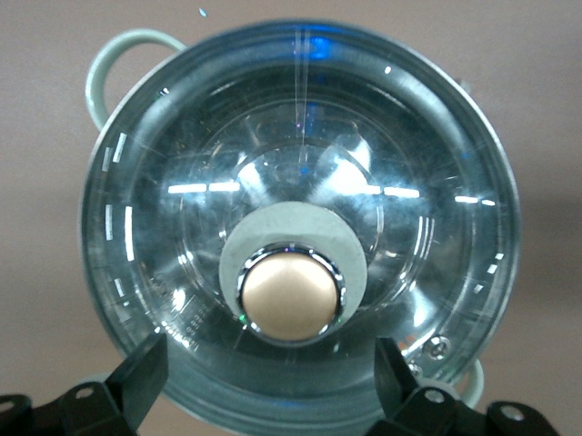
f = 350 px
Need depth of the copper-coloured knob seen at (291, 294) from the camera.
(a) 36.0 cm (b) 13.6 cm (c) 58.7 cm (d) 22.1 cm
b
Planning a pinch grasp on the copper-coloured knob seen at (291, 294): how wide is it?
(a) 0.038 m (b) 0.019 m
a
